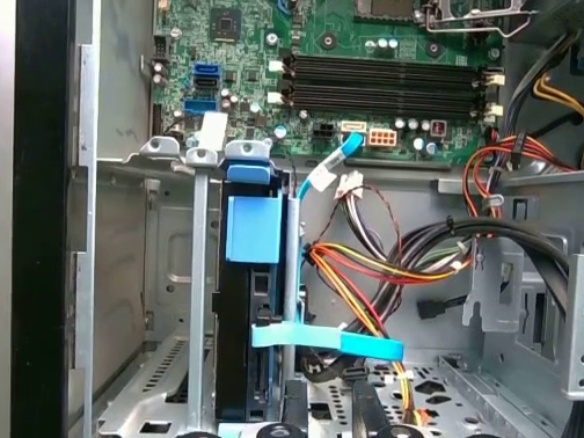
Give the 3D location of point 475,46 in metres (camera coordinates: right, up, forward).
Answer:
(0.130, 0.121, 0.320)

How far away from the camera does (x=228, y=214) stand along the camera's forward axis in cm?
18.0

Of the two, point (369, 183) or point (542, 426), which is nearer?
point (542, 426)

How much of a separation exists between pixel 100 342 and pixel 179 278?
105 mm

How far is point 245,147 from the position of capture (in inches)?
7.12

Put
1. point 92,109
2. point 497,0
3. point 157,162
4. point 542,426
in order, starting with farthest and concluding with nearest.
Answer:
point 497,0
point 542,426
point 157,162
point 92,109

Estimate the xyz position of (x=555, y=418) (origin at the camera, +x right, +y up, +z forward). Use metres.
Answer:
(0.145, -0.110, 0.246)

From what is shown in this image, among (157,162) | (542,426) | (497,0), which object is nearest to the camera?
(157,162)

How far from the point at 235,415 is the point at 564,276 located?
0.573ft

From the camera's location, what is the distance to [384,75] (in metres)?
0.315

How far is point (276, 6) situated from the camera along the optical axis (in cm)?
31.6

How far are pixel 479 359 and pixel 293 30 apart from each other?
0.274 metres

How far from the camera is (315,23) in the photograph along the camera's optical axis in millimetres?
318

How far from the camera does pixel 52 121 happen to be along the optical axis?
0.161 metres

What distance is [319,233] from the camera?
333 mm

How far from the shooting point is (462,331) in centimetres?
34.4

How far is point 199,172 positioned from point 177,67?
162mm

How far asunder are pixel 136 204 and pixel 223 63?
113 millimetres

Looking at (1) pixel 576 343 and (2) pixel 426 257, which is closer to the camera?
(1) pixel 576 343

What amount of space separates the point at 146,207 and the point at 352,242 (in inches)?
5.95

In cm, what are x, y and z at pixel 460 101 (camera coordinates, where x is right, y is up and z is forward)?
(11.7, 8.2, 31.7)

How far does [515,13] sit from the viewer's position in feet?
0.972

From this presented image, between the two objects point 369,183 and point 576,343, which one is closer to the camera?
point 576,343
